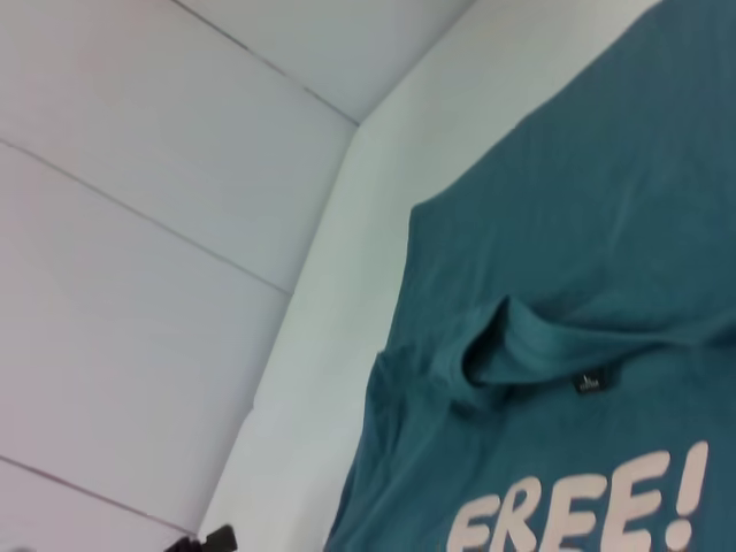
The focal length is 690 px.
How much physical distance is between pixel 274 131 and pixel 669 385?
3.207 feet

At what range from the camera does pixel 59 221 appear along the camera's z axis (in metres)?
0.982

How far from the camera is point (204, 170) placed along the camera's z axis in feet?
3.678

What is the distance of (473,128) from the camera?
78.6 cm

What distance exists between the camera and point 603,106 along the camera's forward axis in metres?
0.550

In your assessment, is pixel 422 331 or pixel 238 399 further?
pixel 238 399

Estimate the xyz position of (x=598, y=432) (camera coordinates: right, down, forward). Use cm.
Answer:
(11.8, 8.2, 37.1)

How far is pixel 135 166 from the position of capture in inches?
41.96

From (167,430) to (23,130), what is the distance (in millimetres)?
472

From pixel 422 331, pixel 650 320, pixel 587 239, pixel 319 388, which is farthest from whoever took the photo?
pixel 319 388

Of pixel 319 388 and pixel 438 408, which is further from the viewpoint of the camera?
pixel 319 388

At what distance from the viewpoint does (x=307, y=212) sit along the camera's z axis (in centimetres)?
119.4

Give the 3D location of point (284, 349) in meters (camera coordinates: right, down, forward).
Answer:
(-0.130, 0.102, 1.001)

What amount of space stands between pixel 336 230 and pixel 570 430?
731 mm

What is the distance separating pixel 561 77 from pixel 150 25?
0.773 meters

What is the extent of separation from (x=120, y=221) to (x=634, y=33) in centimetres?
75.0

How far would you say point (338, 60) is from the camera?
1.208 metres

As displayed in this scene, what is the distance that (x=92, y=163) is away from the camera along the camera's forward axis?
103.3 cm

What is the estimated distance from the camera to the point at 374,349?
707 mm

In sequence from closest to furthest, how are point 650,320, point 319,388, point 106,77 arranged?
1. point 650,320
2. point 319,388
3. point 106,77

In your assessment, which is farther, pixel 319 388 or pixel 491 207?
pixel 319 388

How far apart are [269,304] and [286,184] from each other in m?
0.224

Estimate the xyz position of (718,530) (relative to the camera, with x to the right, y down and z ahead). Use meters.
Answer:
(0.138, 0.102, 0.284)
